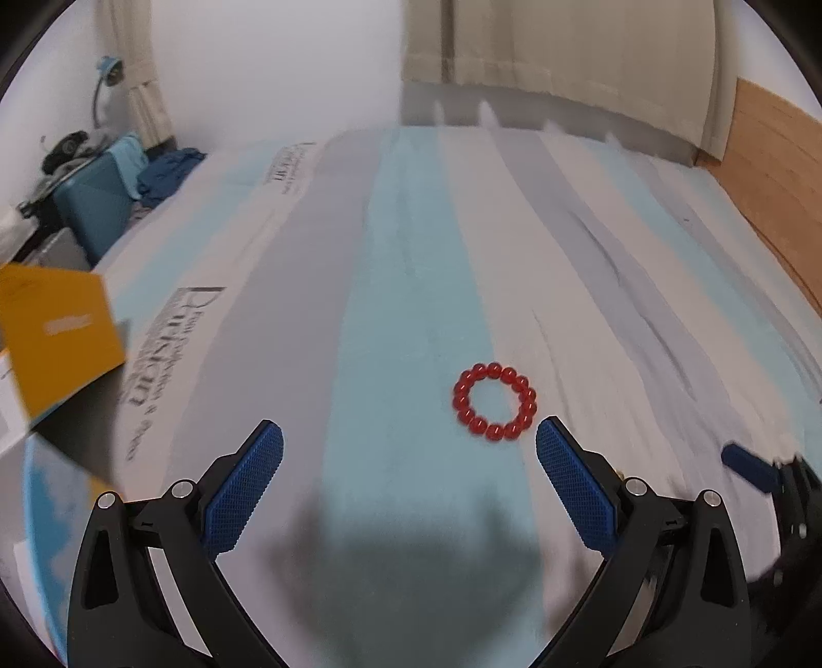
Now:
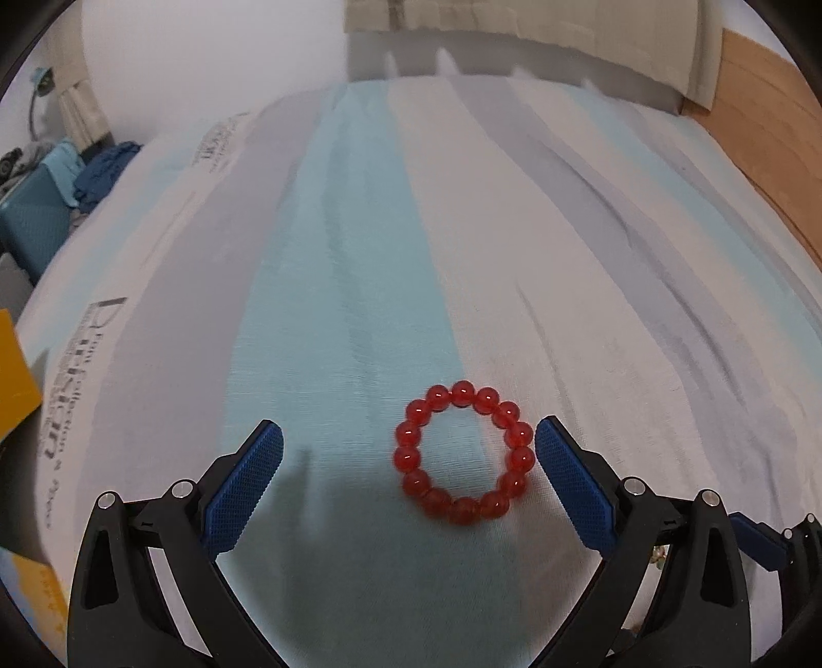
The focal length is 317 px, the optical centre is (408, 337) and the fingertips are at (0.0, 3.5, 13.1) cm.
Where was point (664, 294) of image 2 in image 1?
[639, 323]
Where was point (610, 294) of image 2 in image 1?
[596, 319]
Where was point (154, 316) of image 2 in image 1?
[259, 305]
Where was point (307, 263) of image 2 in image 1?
[389, 282]
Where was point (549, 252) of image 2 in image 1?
[556, 288]
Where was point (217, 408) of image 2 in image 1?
[328, 374]
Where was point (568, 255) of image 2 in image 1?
[569, 291]
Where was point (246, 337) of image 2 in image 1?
[348, 330]
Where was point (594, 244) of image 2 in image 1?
[590, 284]
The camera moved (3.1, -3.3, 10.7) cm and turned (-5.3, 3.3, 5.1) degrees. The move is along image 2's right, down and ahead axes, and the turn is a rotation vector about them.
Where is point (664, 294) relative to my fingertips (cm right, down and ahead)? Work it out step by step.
Match in image 1: (639, 323)
Lens distortion: too large to triangulate
Depth by eye ~ 20.4 cm
Right of the camera ~ 21.9 cm
Down from the camera ~ -3.7 cm
From the fingertips = (right, down, depth) - fingertips = (21.9, -3.7, 20.4) - (0.0, 3.5, 13.1) = (21.9, -7.2, 7.3) cm
Between the fingers? no
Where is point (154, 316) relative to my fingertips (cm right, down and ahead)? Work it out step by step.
Match in image 1: (259, 305)
Lens distortion: too large to triangulate
Depth by eye ~ 21.3 cm
Right of the camera ~ -22.5 cm
Down from the camera ~ -1.8 cm
From the fingertips = (right, down, depth) - fingertips = (-22.5, -1.8, 21.3) - (0.0, 3.5, 13.1) = (-22.5, -5.3, 8.2) cm
Between the fingers? no
